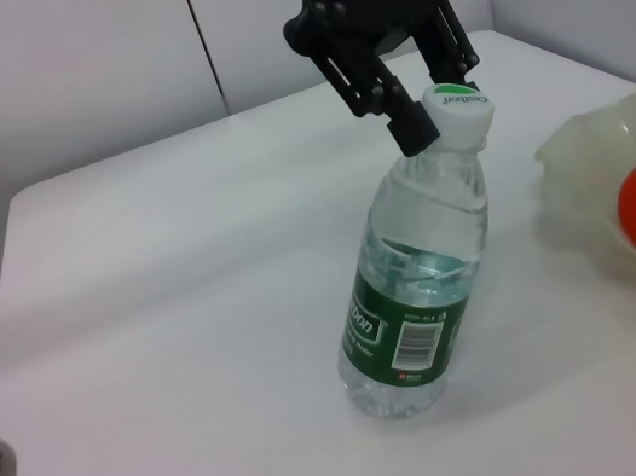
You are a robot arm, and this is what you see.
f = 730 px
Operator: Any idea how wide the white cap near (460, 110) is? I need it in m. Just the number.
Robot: 0.030
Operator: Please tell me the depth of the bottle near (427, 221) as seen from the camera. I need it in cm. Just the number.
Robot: 34.5
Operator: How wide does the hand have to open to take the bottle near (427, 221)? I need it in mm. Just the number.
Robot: 58
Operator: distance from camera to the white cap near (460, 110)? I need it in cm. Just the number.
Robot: 33.6
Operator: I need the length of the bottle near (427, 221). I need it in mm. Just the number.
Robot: 184
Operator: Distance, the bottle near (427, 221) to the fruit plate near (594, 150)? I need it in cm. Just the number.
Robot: 23.5
